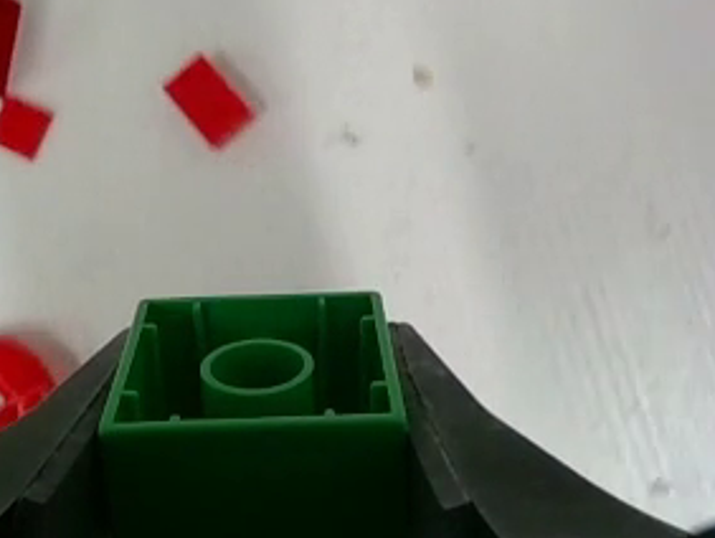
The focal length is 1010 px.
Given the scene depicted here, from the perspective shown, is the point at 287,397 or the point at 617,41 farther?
the point at 617,41

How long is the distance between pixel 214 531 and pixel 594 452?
18.9cm

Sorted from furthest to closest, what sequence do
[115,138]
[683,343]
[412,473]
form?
[115,138], [683,343], [412,473]

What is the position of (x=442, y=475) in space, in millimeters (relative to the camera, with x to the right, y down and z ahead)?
(7, 18, 91)

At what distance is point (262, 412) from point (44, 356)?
0.202 meters

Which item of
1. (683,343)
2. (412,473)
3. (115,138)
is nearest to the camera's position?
(412,473)

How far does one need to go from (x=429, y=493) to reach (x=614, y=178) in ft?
0.680

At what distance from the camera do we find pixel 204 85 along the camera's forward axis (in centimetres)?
28.9

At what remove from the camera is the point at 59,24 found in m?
0.302

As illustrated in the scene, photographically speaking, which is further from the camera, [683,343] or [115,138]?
[115,138]

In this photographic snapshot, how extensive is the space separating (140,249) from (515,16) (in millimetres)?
129

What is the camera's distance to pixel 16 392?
0.288 metres

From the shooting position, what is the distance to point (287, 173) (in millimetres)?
291

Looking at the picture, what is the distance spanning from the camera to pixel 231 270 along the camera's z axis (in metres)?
0.292

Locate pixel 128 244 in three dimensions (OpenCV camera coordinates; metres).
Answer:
(-0.068, -0.007, 0.296)

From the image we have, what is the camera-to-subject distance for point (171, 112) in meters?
0.296

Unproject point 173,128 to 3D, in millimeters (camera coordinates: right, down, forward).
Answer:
(-55, -42, 296)

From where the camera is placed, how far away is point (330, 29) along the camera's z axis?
0.958ft

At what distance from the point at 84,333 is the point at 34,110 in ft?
0.230

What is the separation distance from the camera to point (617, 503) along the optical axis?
0.277ft

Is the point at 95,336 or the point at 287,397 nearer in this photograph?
the point at 287,397

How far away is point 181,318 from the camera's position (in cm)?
13.1

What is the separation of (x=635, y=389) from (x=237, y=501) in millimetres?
192
